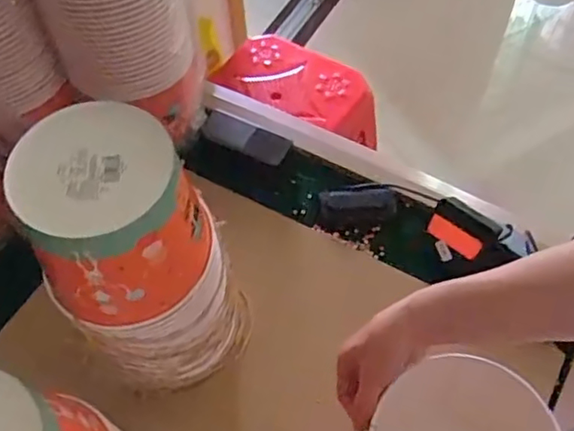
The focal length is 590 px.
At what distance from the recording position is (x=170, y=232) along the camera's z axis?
1.554 feet

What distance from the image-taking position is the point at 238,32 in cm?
156.7

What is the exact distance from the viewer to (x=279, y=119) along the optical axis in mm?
873

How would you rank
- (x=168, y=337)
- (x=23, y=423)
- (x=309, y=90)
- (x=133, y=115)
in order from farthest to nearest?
(x=309, y=90), (x=168, y=337), (x=133, y=115), (x=23, y=423)

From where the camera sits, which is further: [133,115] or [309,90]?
[309,90]

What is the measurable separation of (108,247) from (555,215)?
231.5 cm

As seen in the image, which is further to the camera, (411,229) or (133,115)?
(411,229)

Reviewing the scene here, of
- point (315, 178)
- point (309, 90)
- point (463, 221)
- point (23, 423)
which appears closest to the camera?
point (23, 423)

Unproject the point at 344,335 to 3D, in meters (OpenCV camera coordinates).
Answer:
(0.069, 0.143, 0.707)

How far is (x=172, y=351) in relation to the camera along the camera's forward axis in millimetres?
591

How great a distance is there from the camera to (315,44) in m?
2.813

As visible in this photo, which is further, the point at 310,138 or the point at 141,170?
the point at 310,138

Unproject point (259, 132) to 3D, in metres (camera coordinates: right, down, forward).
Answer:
(-0.038, -0.113, 0.807)

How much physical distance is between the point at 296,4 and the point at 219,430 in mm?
1746

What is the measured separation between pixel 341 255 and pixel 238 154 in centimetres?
19.4

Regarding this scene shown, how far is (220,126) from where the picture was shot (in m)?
0.815

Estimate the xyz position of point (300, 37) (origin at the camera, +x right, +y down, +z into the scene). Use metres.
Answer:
(0.052, -0.680, 2.274)

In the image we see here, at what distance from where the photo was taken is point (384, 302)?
2.362ft

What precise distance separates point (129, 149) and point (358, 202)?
15.57 inches

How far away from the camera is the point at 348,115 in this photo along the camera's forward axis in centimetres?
112.9

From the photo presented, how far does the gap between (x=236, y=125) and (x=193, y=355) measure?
338 mm

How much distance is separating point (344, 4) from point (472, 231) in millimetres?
2192

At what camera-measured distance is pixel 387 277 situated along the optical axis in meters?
0.733
